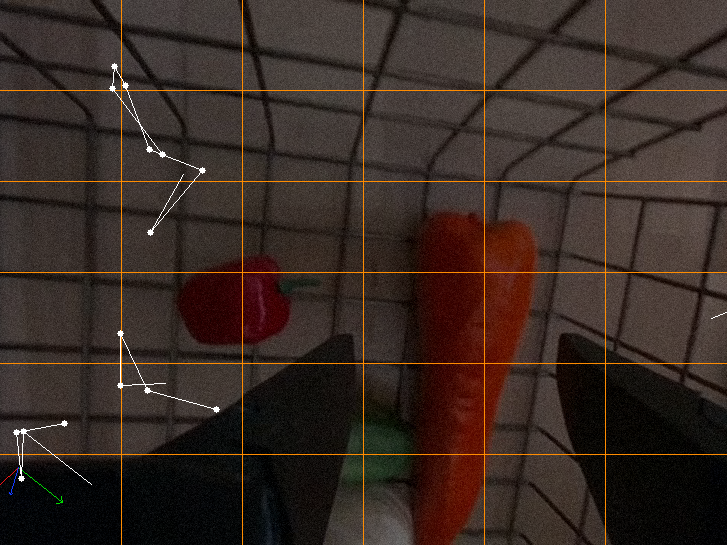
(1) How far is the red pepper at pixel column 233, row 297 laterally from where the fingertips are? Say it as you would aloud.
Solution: Seven centimetres to the left
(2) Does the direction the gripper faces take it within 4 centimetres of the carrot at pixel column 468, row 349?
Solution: Yes
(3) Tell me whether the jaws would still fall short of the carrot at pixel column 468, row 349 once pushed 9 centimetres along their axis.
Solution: No
